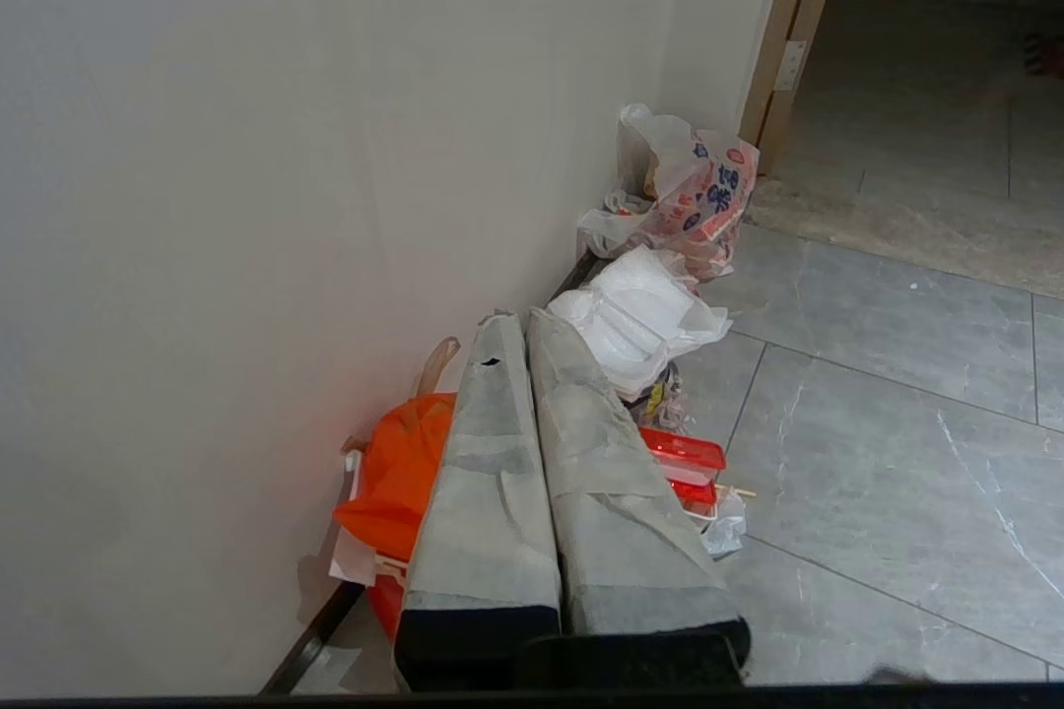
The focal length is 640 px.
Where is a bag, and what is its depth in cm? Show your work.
Position in the image: (704, 161)
Edge pixels: (618, 179), (739, 221)
Size in the image = √((739 - 618)² + (221 - 179)²) = 128 px
Actual size ≈ 24.8 cm
Depth = focal length · actual size / size in the image = 640 · 24.8 / 128 = 124.0 cm
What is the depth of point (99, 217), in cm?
38.3
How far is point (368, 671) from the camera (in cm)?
77.8
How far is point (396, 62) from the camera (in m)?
0.569
